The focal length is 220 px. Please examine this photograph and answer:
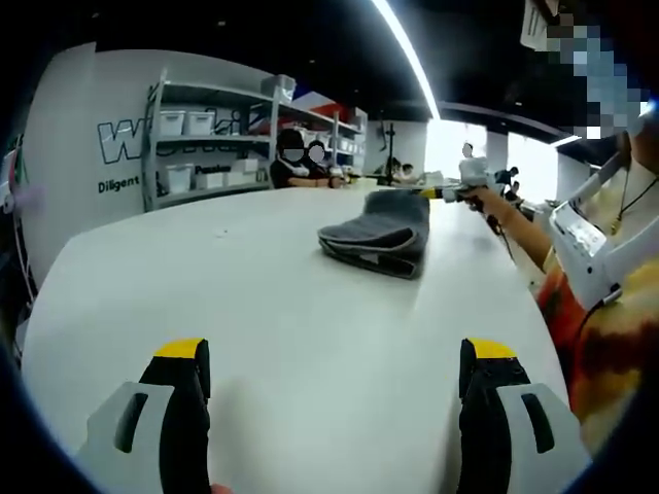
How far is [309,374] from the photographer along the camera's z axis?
13.7 centimetres

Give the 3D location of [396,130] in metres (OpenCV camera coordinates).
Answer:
(1.850, -3.395, 5.554)

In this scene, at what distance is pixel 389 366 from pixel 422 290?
0.436 ft

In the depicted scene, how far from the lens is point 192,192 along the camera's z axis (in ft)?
5.787

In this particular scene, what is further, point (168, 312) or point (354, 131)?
point (354, 131)

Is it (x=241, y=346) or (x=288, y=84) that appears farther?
(x=288, y=84)

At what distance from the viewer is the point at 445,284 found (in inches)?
10.53

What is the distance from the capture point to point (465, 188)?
0.450 metres

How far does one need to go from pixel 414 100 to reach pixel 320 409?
572.5 cm

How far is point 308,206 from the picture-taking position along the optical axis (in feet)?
2.477

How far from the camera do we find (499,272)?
0.999 feet

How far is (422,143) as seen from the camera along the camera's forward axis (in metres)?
5.334

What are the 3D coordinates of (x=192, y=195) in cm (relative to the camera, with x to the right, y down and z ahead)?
(-137.8, -50.1, 176.5)

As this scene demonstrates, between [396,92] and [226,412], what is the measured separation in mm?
5322

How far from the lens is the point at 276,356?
0.493 ft

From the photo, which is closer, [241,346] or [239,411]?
[239,411]

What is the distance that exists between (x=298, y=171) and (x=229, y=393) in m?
1.696
